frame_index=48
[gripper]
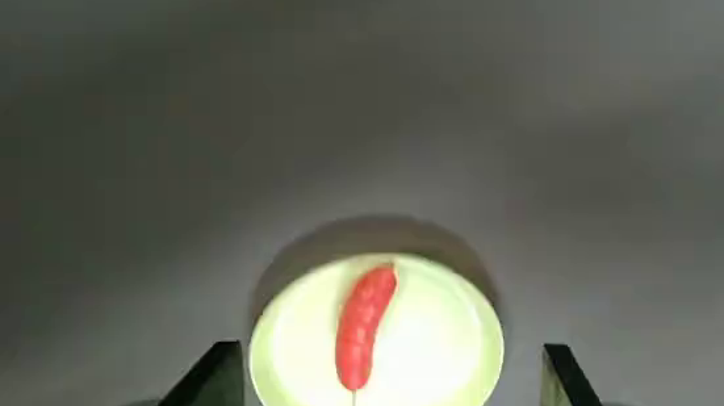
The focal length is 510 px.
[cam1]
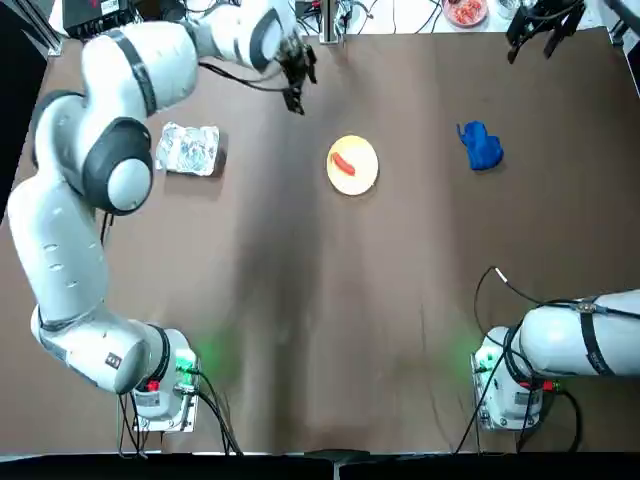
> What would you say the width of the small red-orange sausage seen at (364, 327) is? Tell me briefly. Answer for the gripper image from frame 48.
Maybe 2.9 centimetres.
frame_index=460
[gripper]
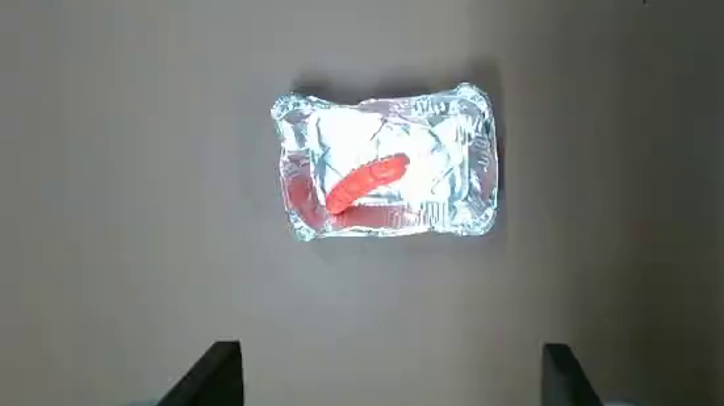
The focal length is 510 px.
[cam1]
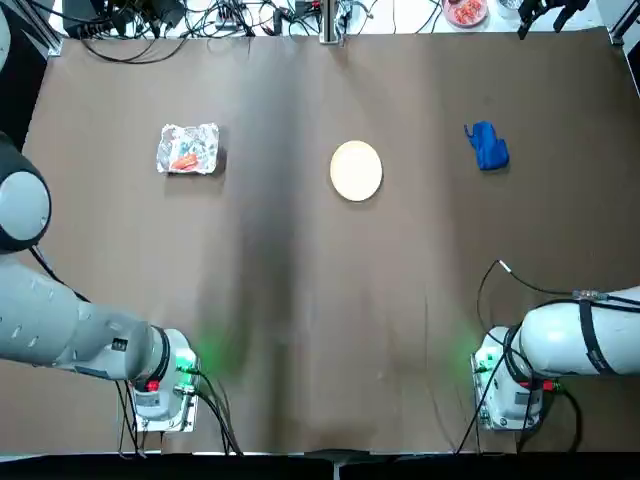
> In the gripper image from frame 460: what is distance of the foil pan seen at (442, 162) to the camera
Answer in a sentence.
It's 55.8 centimetres away.
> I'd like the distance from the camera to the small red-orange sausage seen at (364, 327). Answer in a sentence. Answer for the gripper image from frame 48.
That's 37.1 centimetres.
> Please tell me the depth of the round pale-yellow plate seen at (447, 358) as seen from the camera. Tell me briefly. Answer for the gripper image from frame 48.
Looks like 40.8 centimetres.
